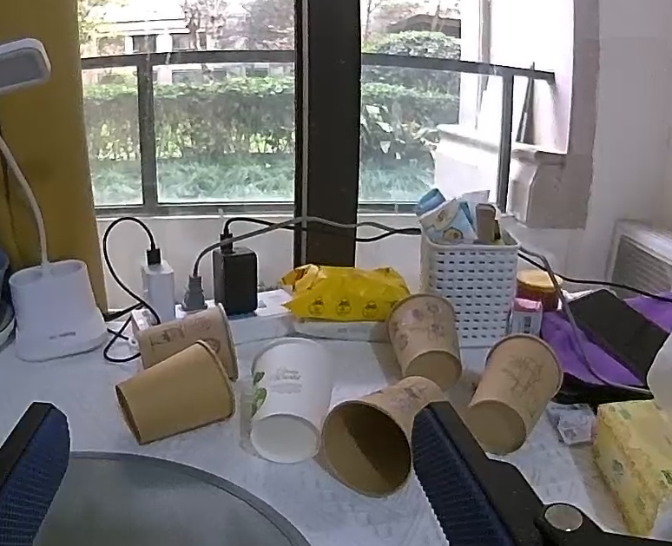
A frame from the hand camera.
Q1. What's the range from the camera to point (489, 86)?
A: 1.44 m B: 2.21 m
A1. B

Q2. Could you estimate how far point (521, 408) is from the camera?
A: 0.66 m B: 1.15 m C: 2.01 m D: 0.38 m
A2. D

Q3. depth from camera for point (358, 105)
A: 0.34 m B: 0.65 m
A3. B

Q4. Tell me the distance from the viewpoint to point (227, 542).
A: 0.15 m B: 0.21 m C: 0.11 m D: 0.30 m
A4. D

